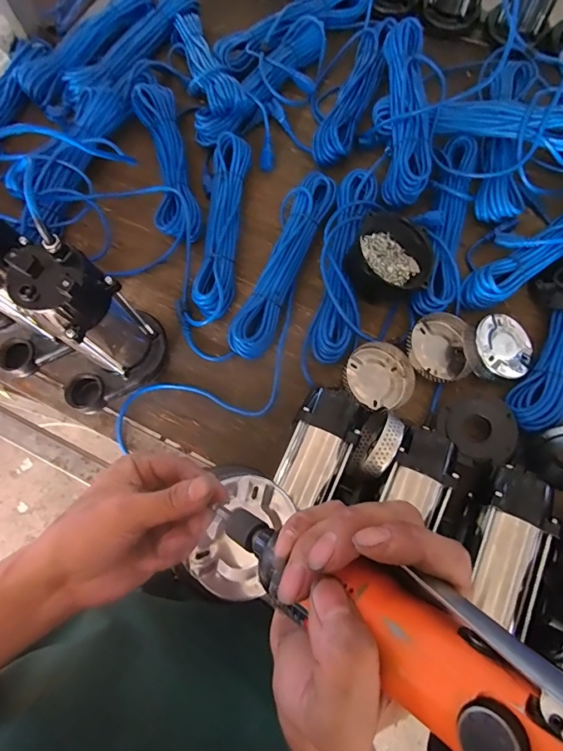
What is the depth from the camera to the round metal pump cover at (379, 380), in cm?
65.5
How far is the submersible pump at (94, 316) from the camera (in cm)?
55.0
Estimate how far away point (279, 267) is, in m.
0.685
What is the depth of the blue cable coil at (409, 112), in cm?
74.6
